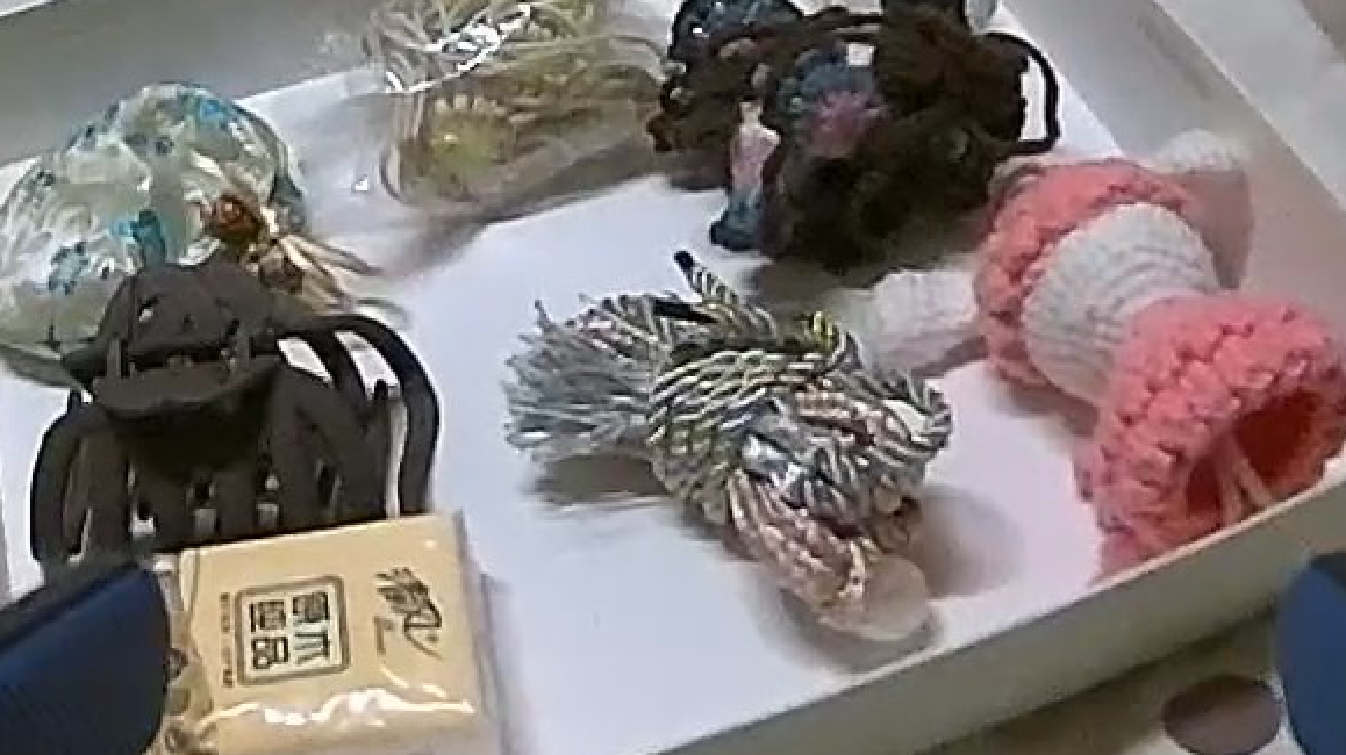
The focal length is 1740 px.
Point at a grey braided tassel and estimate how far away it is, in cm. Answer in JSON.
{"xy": [740, 426], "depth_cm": 35.8}
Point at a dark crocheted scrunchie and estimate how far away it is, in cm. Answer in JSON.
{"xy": [868, 124], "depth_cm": 40.9}
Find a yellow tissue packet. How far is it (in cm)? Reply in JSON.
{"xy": [333, 670], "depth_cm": 32.1}
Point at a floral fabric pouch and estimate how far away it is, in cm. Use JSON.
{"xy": [124, 228], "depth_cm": 41.0}
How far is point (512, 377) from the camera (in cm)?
37.3
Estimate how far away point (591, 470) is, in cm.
38.9
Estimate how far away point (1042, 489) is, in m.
0.382
